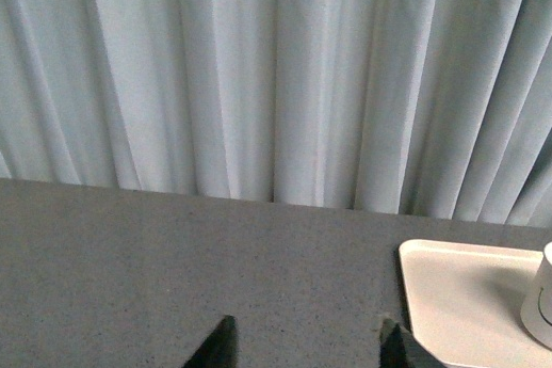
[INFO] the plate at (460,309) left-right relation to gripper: right
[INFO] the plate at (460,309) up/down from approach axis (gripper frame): 240 mm down
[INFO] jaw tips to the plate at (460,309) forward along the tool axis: 301 mm
